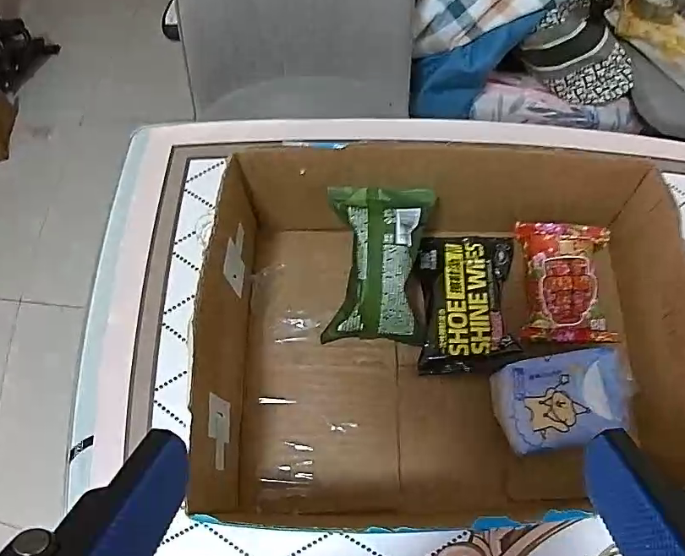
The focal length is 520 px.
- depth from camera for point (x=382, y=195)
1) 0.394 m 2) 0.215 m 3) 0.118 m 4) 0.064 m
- 1
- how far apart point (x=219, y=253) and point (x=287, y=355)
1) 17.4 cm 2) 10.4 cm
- 2
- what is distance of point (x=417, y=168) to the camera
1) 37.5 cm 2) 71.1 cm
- 1
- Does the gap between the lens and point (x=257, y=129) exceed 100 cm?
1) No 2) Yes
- 1
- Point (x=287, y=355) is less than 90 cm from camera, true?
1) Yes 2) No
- 1
